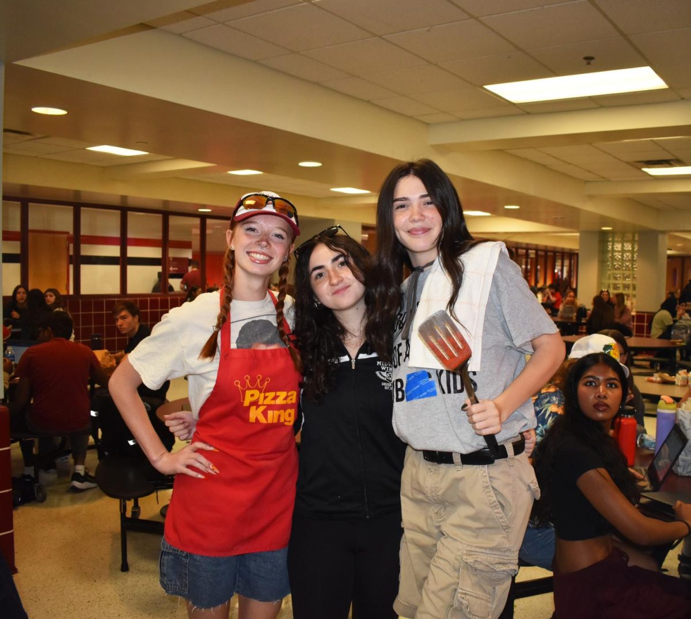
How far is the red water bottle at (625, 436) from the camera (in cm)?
302.9
